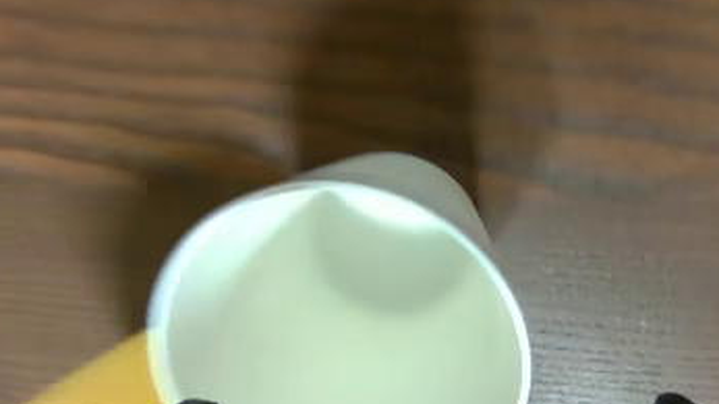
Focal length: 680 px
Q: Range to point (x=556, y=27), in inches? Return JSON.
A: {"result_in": 7.6}
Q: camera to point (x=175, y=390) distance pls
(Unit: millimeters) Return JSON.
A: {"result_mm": 144}
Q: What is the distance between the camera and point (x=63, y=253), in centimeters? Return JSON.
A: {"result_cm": 24.1}
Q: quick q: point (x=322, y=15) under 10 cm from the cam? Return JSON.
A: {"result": false}
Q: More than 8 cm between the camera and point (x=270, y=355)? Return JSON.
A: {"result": true}
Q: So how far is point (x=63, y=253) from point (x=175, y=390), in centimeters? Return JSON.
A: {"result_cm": 11.8}
